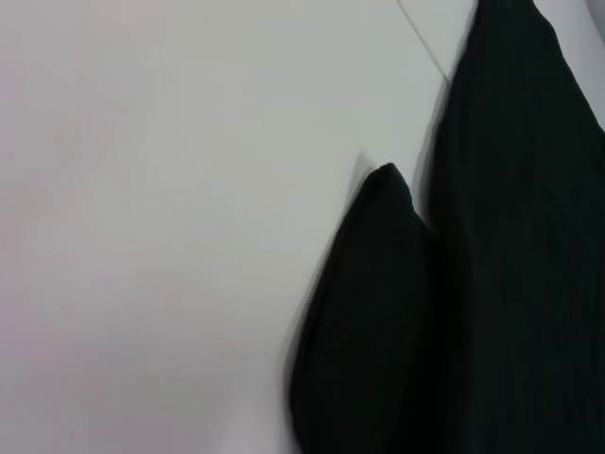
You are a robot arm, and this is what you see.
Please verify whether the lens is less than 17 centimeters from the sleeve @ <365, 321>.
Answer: Nope
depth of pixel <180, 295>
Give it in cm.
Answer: 17.0
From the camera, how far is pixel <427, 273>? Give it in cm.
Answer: 27.8
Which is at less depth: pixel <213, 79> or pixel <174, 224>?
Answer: pixel <174, 224>
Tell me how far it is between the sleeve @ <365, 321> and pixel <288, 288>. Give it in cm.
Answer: 4.3
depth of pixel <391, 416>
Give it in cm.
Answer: 22.8
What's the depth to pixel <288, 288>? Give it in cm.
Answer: 20.7
